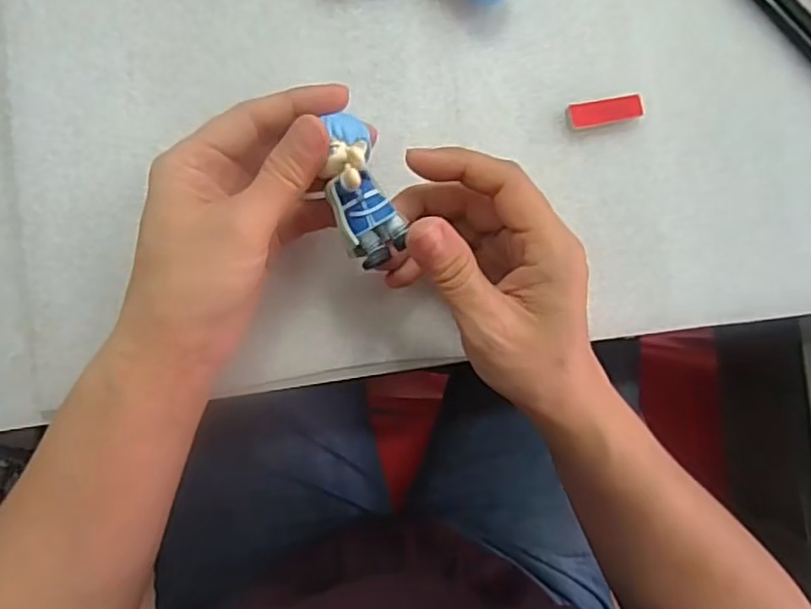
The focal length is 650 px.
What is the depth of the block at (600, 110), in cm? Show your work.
Opposite edges: (567, 119), (643, 105)
Actual size ~ 3.8 cm
Size in pixels = sqrt((643 - 567)**2 + (119 - 105)**2) = 77 px
Distance = focal length * actual size / size in pixels = 650 * 3.8 / 77 = 32.1 cm
